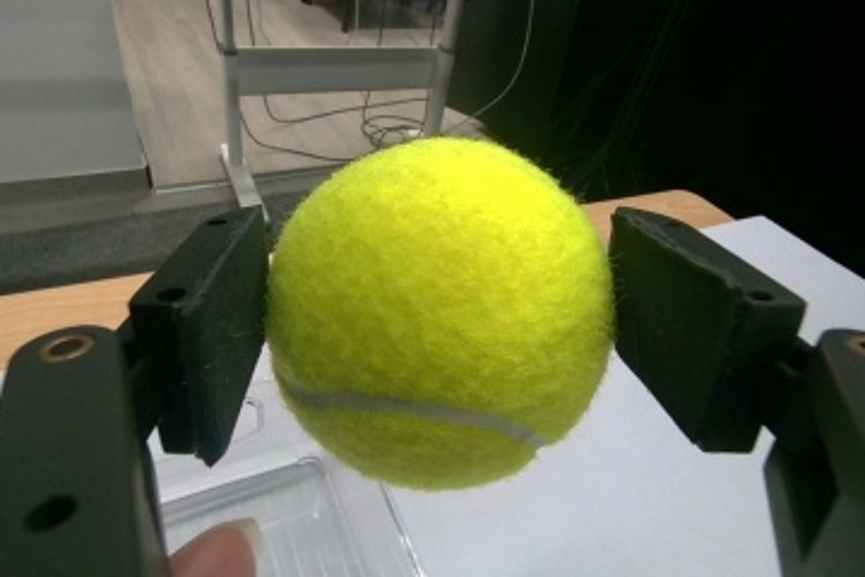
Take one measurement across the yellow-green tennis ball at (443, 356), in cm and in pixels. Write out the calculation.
Physical size ≈ 5.4 cm
Edge pixels: (422, 141), (456, 486)
Size in pixels = √((456 - 422)² + (486 - 141)²) = 347 px
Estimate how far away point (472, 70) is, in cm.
205.6
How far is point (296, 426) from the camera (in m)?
0.307
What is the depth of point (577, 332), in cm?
7.5
